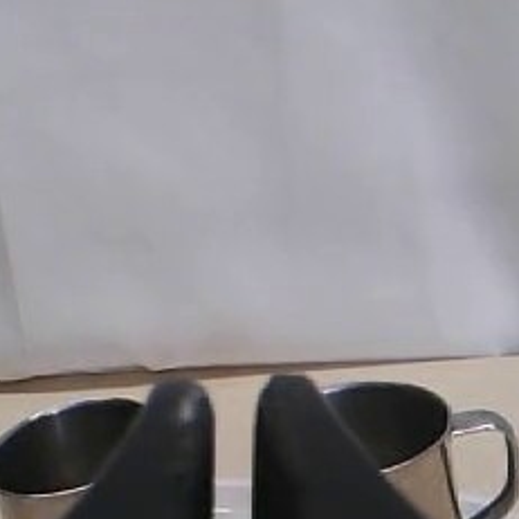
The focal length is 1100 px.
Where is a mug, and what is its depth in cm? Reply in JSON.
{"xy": [405, 428], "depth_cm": 50.0}
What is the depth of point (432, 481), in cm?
45.9
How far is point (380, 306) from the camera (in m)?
0.698
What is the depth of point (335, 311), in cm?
70.6
